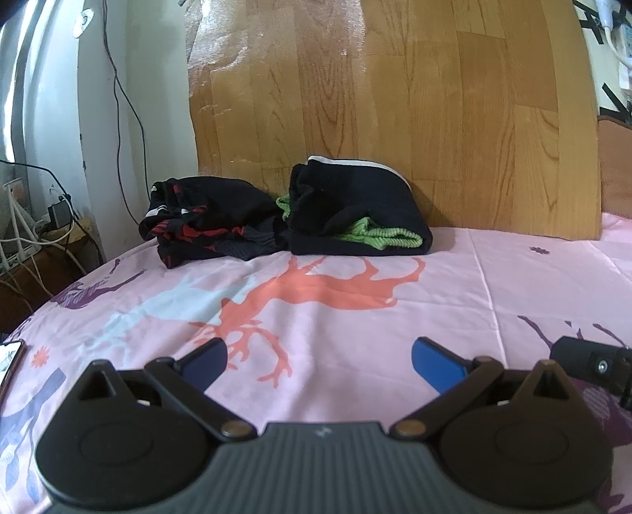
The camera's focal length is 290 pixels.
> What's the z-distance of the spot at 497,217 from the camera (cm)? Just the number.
43.6
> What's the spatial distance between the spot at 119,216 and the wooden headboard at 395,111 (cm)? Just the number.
61.9
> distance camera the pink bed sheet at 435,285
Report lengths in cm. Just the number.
27.6
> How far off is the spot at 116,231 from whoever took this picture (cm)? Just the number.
55.1
